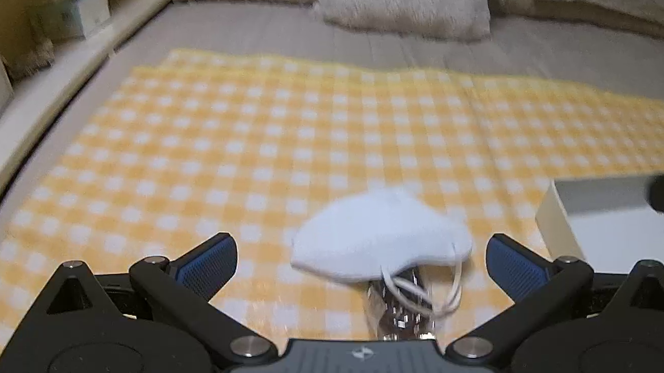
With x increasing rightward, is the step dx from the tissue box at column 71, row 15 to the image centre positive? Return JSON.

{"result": "yes"}

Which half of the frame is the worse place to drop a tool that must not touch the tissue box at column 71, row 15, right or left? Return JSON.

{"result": "left"}

